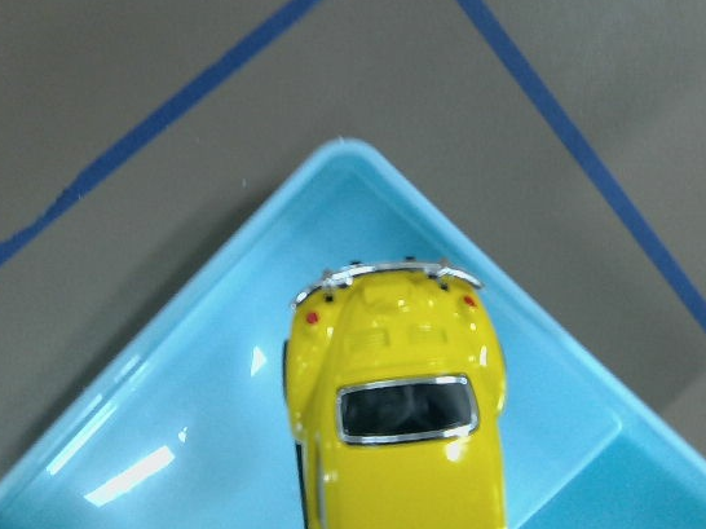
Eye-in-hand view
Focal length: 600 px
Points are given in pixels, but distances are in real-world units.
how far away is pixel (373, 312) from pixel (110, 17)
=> 9.3 inches.
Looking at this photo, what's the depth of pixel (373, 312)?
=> 4.7 inches.
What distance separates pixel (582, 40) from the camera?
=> 11.6 inches.
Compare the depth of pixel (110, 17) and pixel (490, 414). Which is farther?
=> Pixel (110, 17).
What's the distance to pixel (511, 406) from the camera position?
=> 12.8 inches.
